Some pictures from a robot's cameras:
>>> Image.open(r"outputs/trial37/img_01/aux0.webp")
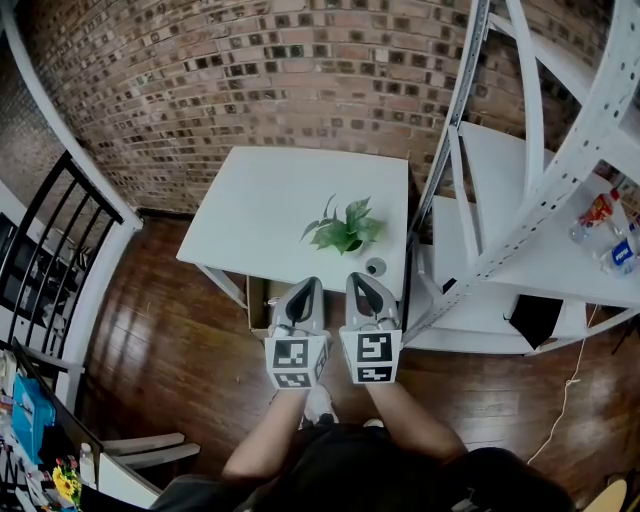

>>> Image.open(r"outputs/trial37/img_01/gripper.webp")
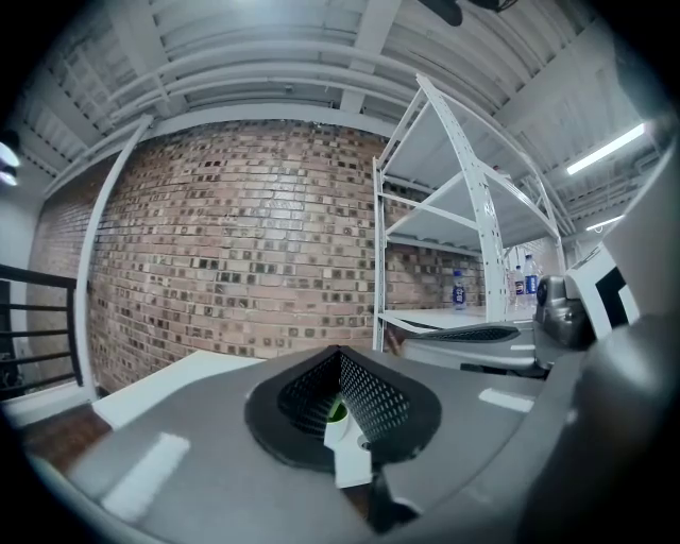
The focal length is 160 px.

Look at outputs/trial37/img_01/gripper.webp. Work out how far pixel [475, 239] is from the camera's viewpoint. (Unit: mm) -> around 798 millimetres
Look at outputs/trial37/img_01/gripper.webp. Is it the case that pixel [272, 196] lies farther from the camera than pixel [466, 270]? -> no
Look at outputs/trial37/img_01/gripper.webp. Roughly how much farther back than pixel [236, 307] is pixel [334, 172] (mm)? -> around 213 millimetres
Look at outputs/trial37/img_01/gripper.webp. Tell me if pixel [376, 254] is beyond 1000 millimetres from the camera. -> no
